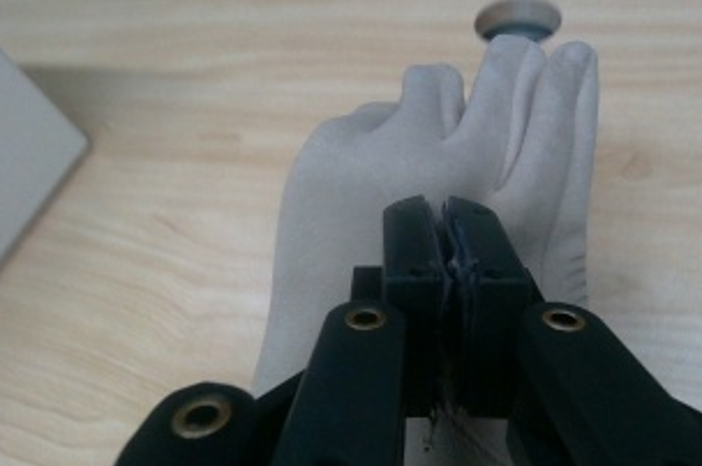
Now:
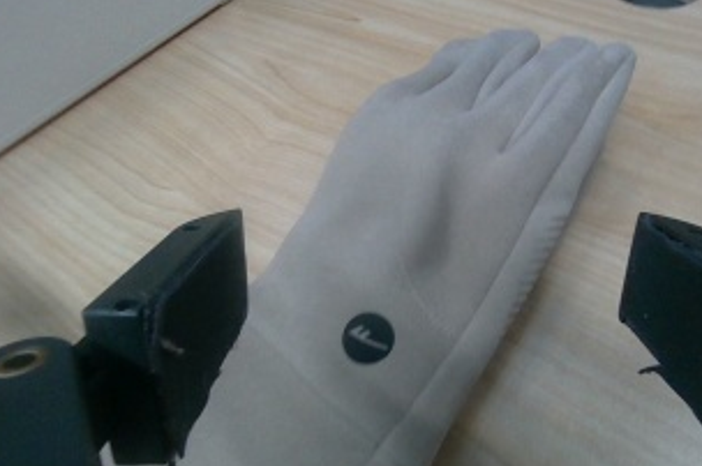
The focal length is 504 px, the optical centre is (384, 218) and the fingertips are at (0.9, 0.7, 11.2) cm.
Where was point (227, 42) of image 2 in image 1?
[104, 205]
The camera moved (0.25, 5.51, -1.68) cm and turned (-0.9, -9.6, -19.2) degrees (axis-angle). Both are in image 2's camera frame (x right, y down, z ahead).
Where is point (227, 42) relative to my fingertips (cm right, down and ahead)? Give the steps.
Same point in image 1: (104, 205)
Lens distortion: small
Without the rotation = (104, 205) rotated by (0.9, 9.6, 19.2) degrees = (223, 127)
Shift in y = 127 - 42 = 85 px
Pixels from centre = 127 - 218 = -91 px
Depth = (focal length * move down - pixels from centre * move ahead) / shift = (504 * 5.51 - (-91) * (-1.68)) / 85 = (2777.04 - 152.88) / 85 = 2624.16 / 85 = 30.9 cm
Right of the camera = (x - centre x) * depth / focal length = (227 - 384) * 30.9 / 504 = -9.6 cm
Down from the camera = (y - centre y) * depth / focal length = (42 - 218) * 30.9 / 504 = -10.8 cm
From the fingertips = (right, down, depth) - fingertips = (-9.6, -10.8, 30.9) - (0.9, 0.7, 11.2) = (-10.5, -11.5, 19.7) cm
If I closed now, would that point be between the fingertips? no
